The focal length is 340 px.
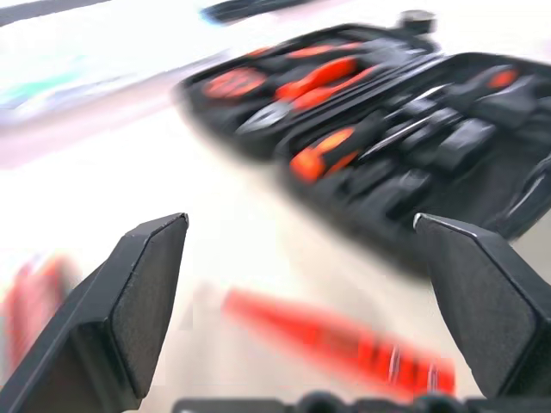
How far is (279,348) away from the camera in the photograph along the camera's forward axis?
0.145m

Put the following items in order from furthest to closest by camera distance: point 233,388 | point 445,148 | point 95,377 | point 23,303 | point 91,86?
1. point 91,86
2. point 445,148
3. point 23,303
4. point 233,388
5. point 95,377

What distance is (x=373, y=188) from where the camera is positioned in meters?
0.189

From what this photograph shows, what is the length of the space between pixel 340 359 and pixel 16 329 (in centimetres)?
14.3

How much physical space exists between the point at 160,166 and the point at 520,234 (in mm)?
229

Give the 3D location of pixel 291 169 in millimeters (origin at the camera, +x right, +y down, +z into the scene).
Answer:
(10, -23, 209)

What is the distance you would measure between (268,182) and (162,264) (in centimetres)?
15.3

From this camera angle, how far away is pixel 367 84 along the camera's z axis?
27.2cm

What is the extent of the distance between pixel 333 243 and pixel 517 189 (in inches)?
4.08

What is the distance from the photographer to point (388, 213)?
177 millimetres

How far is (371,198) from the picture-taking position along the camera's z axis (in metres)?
0.180

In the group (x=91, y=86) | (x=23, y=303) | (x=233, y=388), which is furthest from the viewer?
(x=91, y=86)

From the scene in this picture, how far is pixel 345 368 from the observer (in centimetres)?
13.2

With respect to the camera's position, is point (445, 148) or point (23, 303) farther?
point (445, 148)

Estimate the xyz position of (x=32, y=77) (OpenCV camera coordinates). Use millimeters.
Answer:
(-260, -141, 361)

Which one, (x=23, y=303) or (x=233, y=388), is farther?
(x=23, y=303)

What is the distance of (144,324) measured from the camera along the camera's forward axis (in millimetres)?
70

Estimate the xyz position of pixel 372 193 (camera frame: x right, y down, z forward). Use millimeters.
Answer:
(52, -8, 184)

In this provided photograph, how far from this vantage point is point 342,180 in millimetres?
196

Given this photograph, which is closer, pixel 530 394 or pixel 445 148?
pixel 530 394

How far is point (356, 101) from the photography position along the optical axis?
250mm

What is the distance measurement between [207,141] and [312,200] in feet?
0.402

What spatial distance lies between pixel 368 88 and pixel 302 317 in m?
0.193
